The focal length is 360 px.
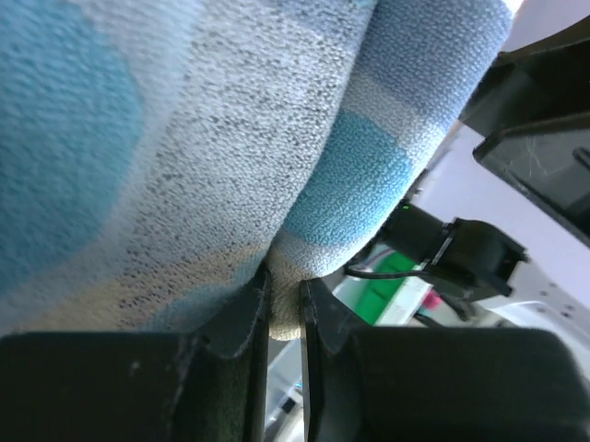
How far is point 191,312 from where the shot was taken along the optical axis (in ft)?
0.36

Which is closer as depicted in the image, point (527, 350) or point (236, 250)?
point (527, 350)

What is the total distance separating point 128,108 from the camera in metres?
0.07

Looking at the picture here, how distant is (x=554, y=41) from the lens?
0.568 ft

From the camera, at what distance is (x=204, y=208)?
0.306 ft

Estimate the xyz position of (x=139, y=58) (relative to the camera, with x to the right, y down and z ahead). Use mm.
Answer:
(-27, -28, 62)

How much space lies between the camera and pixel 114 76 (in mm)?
60

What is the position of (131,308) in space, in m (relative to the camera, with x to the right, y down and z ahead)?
(-0.043, 0.023, 0.095)

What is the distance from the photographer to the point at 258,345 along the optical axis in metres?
0.08

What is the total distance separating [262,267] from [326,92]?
6.3 cm

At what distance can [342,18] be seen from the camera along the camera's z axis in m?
0.09

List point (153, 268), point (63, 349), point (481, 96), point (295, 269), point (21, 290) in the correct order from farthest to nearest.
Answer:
point (481, 96) → point (295, 269) → point (153, 268) → point (21, 290) → point (63, 349)

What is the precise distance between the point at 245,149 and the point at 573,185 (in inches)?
5.69

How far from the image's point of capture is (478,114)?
190mm

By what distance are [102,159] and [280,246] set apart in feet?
0.23

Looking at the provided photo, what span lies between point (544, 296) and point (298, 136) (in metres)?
0.41

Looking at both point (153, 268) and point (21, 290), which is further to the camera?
point (153, 268)

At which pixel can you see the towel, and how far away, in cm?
(185, 138), 7.9 cm
